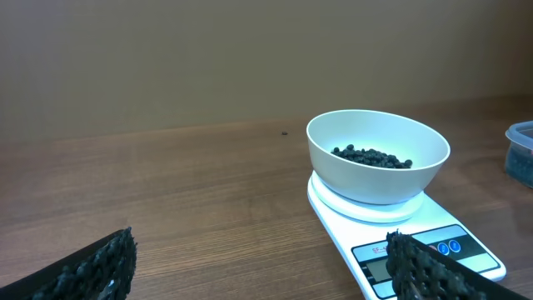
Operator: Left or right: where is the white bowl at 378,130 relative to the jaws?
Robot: Right
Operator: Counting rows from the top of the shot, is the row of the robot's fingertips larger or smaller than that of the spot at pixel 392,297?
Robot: Smaller
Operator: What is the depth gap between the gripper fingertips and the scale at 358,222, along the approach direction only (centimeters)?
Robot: 17.1 cm
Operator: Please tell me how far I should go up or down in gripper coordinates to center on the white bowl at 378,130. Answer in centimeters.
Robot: 7.7 cm down
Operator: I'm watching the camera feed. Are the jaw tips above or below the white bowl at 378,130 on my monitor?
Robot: Below
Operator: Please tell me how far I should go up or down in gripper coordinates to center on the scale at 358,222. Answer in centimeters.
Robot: 13.7 cm down
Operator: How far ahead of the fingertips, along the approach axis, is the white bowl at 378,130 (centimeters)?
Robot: 30.1 cm
